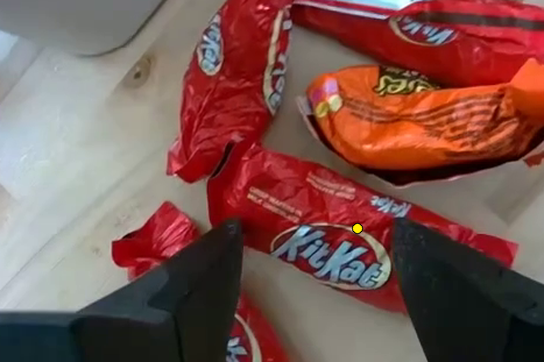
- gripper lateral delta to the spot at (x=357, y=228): 0.4 inches right
